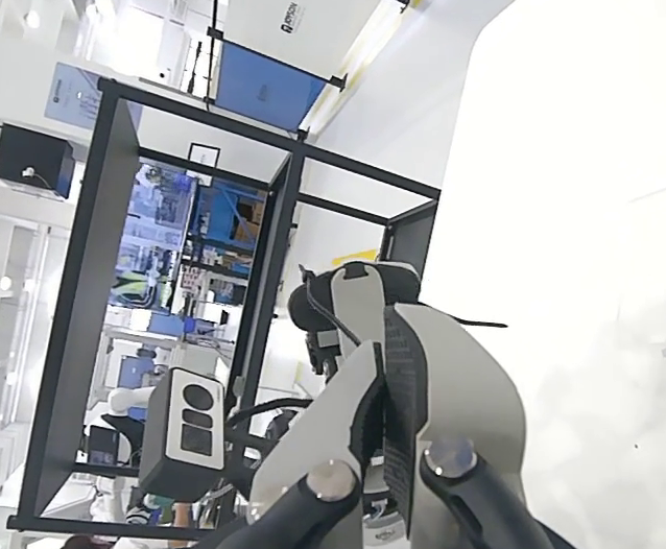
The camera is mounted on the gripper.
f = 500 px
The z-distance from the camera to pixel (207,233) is 450.2 cm.
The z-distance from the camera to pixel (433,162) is 229.6 cm.
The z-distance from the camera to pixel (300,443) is 9.7 cm.
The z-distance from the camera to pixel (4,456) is 466.5 cm.
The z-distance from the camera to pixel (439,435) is 8.6 cm.
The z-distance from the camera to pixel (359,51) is 405.7 cm.
